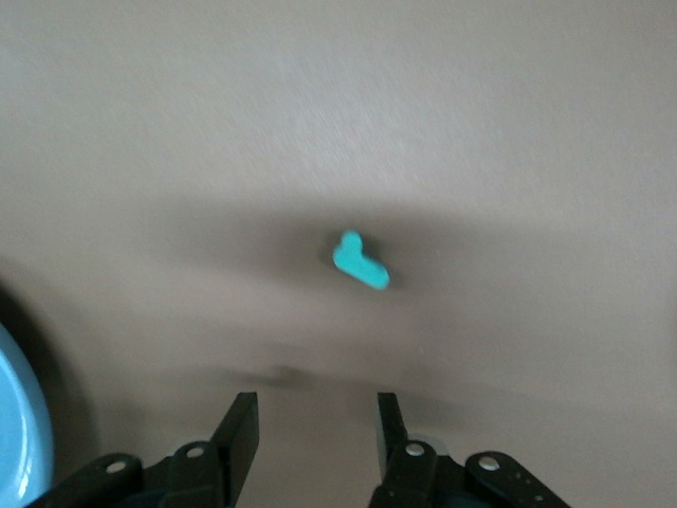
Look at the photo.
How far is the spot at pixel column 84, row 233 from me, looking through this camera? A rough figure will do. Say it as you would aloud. Eighteen centimetres
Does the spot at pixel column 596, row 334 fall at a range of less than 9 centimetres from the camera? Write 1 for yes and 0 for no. 0
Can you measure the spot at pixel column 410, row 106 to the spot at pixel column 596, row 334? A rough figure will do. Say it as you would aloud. Thirteen centimetres
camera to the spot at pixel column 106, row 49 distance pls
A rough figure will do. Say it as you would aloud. Seventeen centimetres
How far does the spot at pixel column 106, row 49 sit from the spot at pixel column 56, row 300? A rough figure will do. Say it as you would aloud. Eleven centimetres
